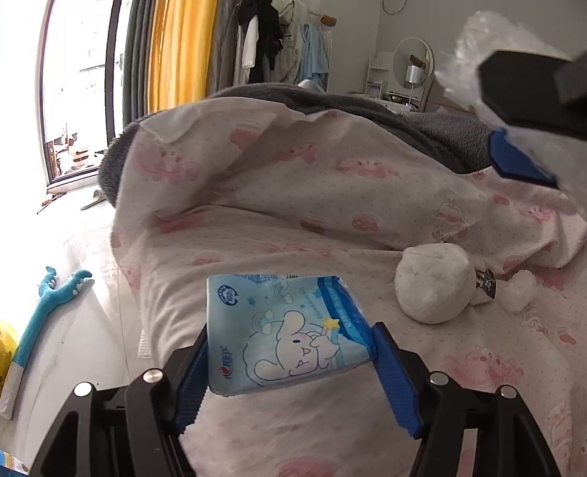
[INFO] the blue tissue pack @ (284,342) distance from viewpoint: 105 millimeters
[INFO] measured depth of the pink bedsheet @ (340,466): 90 millimeters
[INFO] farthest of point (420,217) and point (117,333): point (117,333)
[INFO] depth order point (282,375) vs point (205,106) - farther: point (205,106)
